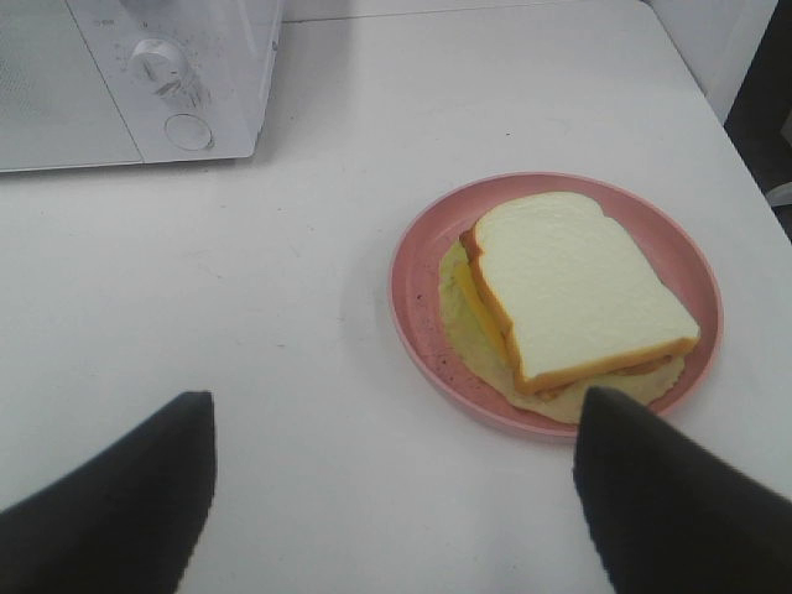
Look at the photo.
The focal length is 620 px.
Question: For the TCP to reach the round button at pixel <188, 130>, what translation is needed in the TCP frame in centimetres? Answer in a sentence.
Answer: The end effector reaches the round button at pixel <188, 130> with its fingertips after moving 15.7 cm left, 0.1 cm up and 40.8 cm forward.

Question: lateral offset of the sandwich at pixel <557, 308> from the end effector's fingertips. In centimetres, please. Answer in a sentence.
Answer: The left/right gap between the gripper fingers and the sandwich at pixel <557, 308> measures 10.1 cm right.

Question: Up or down from the gripper's aim in the wrist cam: how far to the microwave at pixel <111, 81> in centimetres? Answer in a sentence.
Answer: According to the wrist camera, the microwave at pixel <111, 81> sits relative to the claw's center line at 4.0 cm up.

Question: I need to line up with the microwave at pixel <111, 81>. How far sideways in centimetres? Answer in a sentence.
Answer: For the fingers to line up with the microwave at pixel <111, 81>, the hand should shift 20.3 cm left.

